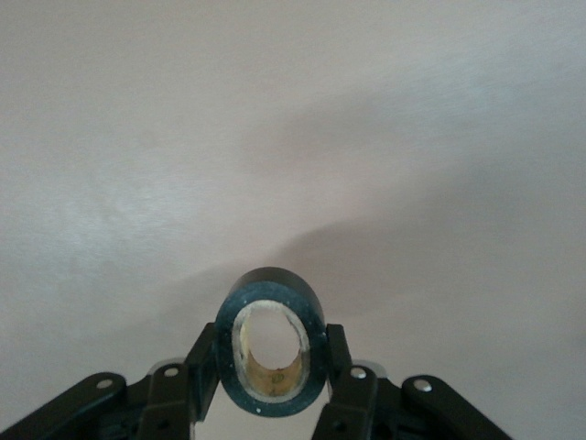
Operator: For this image, determine the depth of pixel (321, 159). Use inches. Digits only.
Robot: 8.0
Operator: Quick one: depth of pixel (502, 19) (inches)? Digits only.
Robot: 7.7
Operator: Depth estimate for pixel (17, 412), please. Use inches. Digits only.
Robot: 8.6
Operator: please estimate depth for pixel (233, 191)
Use inches. Digits only.
Robot: 8.0
Operator: Pixel (150, 243): more than 10 inches from the lens or not? Reply YES or NO.
Robot: NO
Operator: What's the 3D distance pixel (17, 412) to pixel (150, 243) (inches)? Digits only.
Robot: 5.4
Operator: Please determine whether pixel (251, 378) is closer to the camera than pixel (153, 172). Reply YES or NO.
Robot: YES
